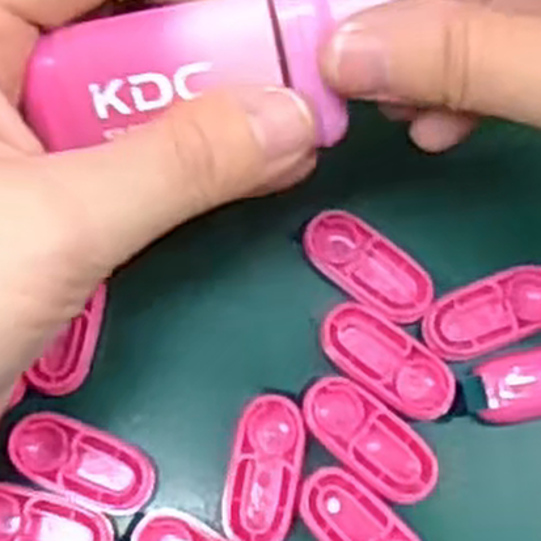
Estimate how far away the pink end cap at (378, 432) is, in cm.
23.3
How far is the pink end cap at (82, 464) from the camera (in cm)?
23.5
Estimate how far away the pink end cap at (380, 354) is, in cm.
24.0
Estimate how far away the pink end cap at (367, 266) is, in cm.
24.6
